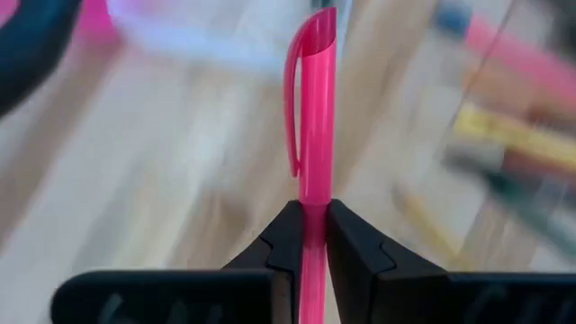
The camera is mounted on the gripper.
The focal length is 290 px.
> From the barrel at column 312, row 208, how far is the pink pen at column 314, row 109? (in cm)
Approximately 3.2 centimetres
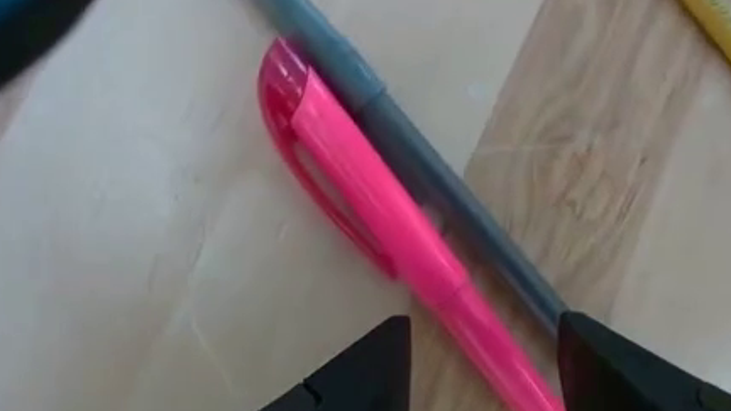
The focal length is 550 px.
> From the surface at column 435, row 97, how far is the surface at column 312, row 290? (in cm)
Approximately 5.1 centimetres
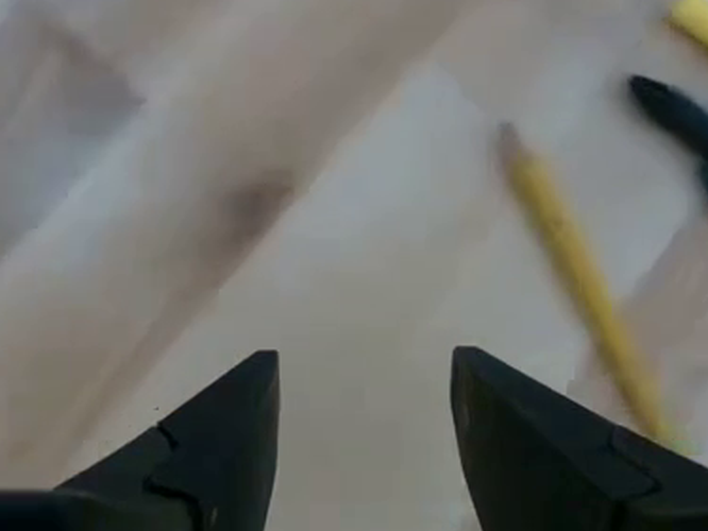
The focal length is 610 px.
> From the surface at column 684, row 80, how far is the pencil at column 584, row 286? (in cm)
Approximately 7.0 centimetres
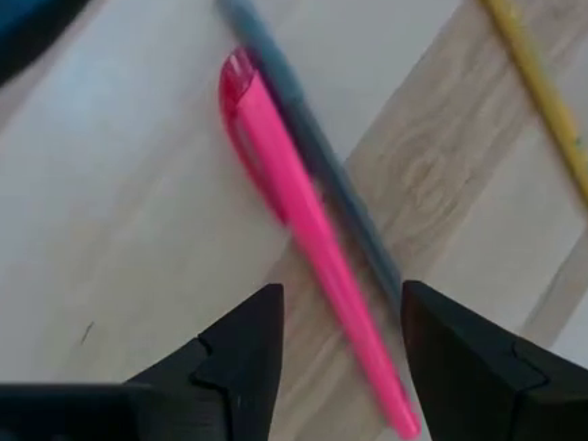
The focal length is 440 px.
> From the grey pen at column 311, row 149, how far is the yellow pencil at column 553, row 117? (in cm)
Approximately 9.0 centimetres
